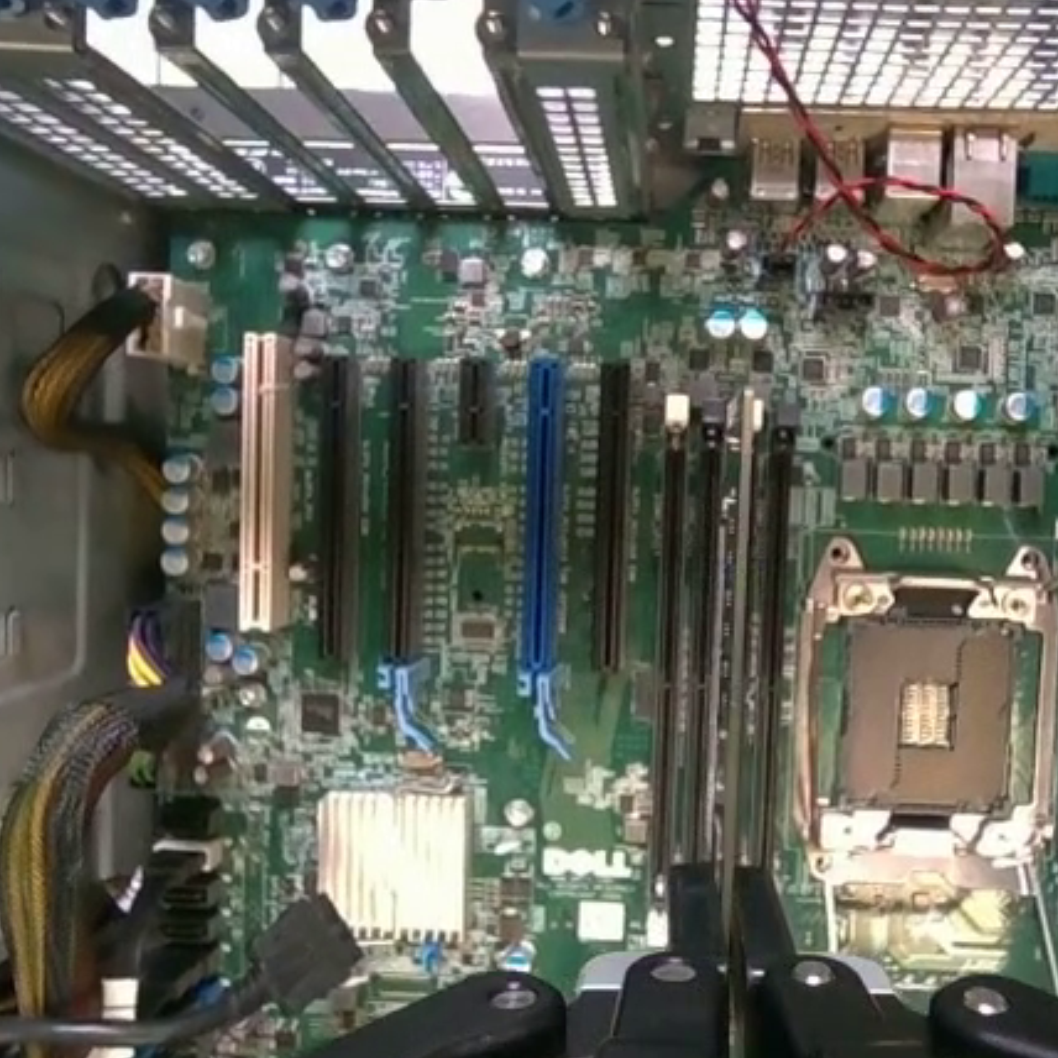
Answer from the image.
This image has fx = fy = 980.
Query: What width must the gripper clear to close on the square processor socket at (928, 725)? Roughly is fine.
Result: 5 cm
